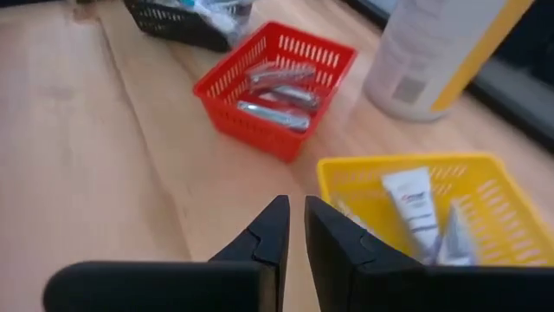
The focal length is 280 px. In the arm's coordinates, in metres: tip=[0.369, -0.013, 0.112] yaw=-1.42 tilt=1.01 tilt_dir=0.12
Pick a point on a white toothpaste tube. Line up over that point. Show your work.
White toothpaste tube: at (414, 204)
Where the gripper would land: (281, 284)
Gap right in the picture ≈ 0.100 m
Gap up in the picture ≈ 0.050 m
Picture right, in the arm's axes = (cos(yaw), sin(yaw)) = (cos(-1.42), sin(-1.42)) = (0.150, -0.989)
Picture up, in the arm's axes = (-sin(yaw), cos(yaw)) = (0.989, 0.150)
Move = gap right × picture right + gap up × picture up = 0.100 × (0.150, -0.989) + 0.050 × (0.989, 0.150) = (0.064, -0.091) m
New position = tip + move = (0.369, -0.013) + (0.064, -0.091) = (0.433, -0.104) m
Distance to move = √(0.064² + (-0.091)²) = 0.111 m
Lined up before the move (within 0.02 m)? 0.111 ≥ 0.02, so no
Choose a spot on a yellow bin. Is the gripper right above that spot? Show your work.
Yellow bin: at (407, 162)
Where the gripper would land: (281, 284)
Gap right in the picture ≈ 0.096 m
Gap up in the picture ≈ 0.077 m
Picture right, in the arm's axes = (cos(yaw), sin(yaw)) = (cos(-1.42), sin(-1.42)) = (0.150, -0.989)
Picture up, in the arm's axes = (-sin(yaw), cos(yaw)) = (0.989, 0.150)
Move = gap right × picture right + gap up × picture up = 0.096 × (0.150, -0.989) + 0.077 × (0.989, 0.150) = (0.091, -0.083) m
New position = tip + move = (0.369, -0.013) + (0.091, -0.083) = (0.460, -0.096) m
Distance to move = √(0.091² + (-0.083)²) = 0.123 m
Lined up (within 0.02 m)? 0.123 ≥ 0.02, so no
